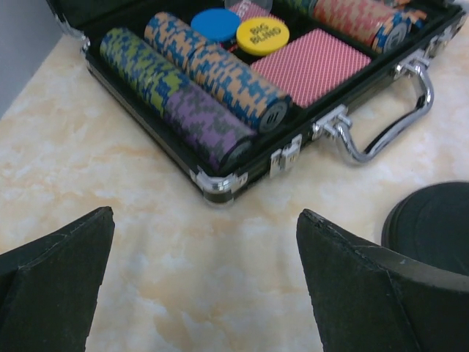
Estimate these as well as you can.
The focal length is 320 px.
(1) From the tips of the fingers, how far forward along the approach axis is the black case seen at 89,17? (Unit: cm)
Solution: 22.0 cm
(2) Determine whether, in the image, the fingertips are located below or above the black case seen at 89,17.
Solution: Below
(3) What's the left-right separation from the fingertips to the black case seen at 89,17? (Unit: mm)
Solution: Left 105 mm
